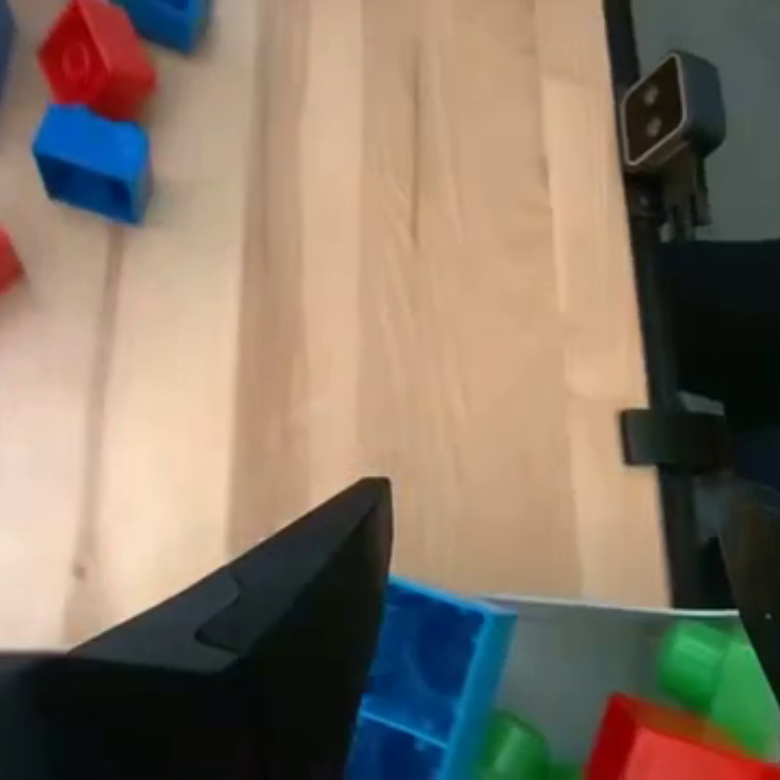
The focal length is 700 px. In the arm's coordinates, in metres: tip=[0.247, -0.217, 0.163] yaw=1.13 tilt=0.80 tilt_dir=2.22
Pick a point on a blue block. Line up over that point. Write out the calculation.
Blue block: at (89, 150)
Where the gripper would land: (322, 590)
Error right in the picture ~ -0.094 m
Error up in the picture ~ 0.133 m
Picture right, in the arm's axes = (cos(yaw), sin(yaw)) = (cos(1.13), sin(1.13)) = (0.427, 0.904)
Picture up, in the arm's axes = (-sin(yaw), cos(yaw)) = (-0.904, 0.427)
Move = error right * picture right + error up * picture up = -0.094 * (0.427, 0.904) + 0.133 * (-0.904, 0.427) = (-0.160, -0.028) m
Goal = tip + move = (0.247, -0.217) + (-0.160, -0.028) = (0.087, -0.245) m
Distance to move = sqrt((-0.160)**2 + (-0.028)**2) = 0.162 m
Already lined up (within 0.02 m)? 0.162 >= 0.02, so no
